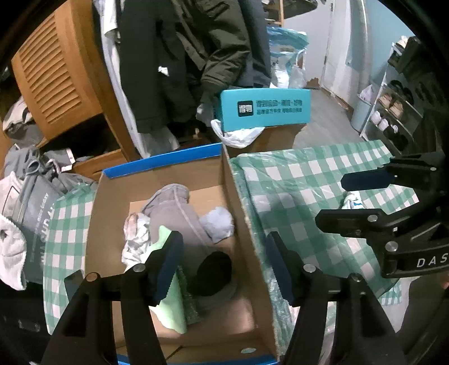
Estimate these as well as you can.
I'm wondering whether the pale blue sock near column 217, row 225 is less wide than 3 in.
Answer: Yes.
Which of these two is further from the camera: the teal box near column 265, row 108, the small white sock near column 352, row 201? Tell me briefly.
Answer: I think the teal box.
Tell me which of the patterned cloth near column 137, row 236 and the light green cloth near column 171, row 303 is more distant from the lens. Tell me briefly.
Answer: The patterned cloth is the more distant one.
